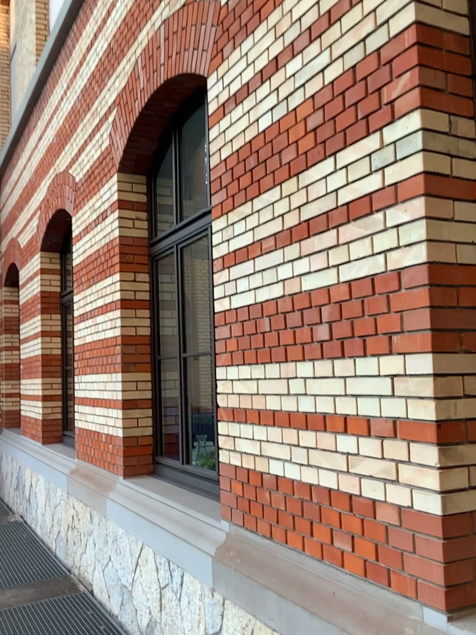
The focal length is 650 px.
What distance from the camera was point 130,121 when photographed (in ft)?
15.4

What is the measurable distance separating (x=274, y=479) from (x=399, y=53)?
5.74 ft

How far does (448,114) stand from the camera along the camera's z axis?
213 cm

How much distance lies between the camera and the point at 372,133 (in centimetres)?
229

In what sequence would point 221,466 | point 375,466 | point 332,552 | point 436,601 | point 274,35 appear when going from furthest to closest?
point 221,466, point 274,35, point 332,552, point 375,466, point 436,601

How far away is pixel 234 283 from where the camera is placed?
10.4 ft

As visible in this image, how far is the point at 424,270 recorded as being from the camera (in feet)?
6.83

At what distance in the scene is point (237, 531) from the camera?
3056 mm

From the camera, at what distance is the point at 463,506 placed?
2033mm

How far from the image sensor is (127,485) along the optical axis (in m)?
4.51

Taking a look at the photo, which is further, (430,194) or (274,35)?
(274,35)

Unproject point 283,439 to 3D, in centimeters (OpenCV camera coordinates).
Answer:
(19, 52, 275)

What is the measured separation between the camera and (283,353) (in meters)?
2.76

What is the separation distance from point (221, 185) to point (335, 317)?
1196 millimetres

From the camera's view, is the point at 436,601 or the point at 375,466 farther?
the point at 375,466

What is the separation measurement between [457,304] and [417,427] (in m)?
0.41

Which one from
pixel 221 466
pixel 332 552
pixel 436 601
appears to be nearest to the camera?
pixel 436 601

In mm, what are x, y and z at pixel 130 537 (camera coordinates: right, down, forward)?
(-715, 1460, 4270)

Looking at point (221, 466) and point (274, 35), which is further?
point (221, 466)

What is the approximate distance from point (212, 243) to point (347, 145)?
1.16m

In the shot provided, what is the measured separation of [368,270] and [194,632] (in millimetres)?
2187

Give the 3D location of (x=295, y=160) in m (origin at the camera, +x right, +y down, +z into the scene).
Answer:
(0.24, -0.65, 2.71)

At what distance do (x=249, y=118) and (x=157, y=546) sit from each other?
248 centimetres
